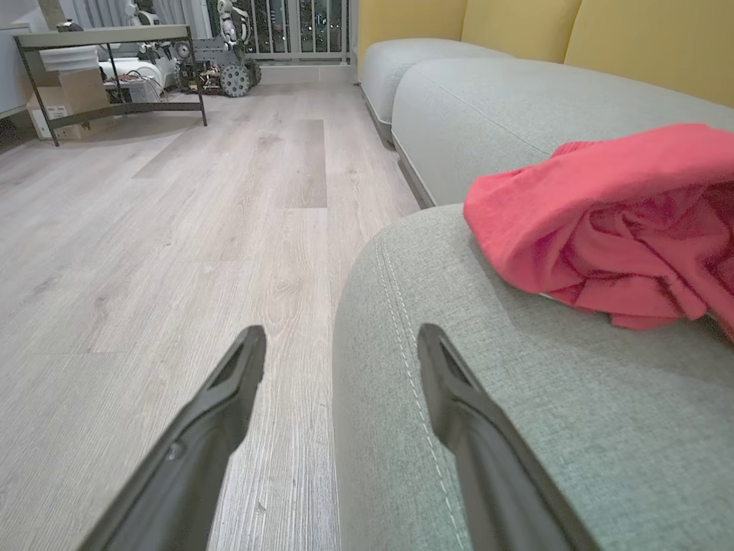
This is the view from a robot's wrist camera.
Operator: How much distance separates the camera from the red garment at [653, 222] (m)? A rough figure will do.
Robot: 0.2 m.
Operator: Depth ordering question: the point at [615, 216] in front of the point at [11, 57] relative to the camera? Return a boolean.
Robot: True
Operator: Which one is closer up, the point at [423, 161] or the metal-legged table at [110, 68]?
Robot: The point at [423, 161].
Operator: Find the distance between the red garment at [653, 222] and the metal-legged table at [110, 68]. [m] A rough figure will do.
Robot: 2.8 m.
Operator: Tell me the distance from the viewpoint to the point at [95, 121]. [m] A rough figure will do.
Robot: 2.0 m.
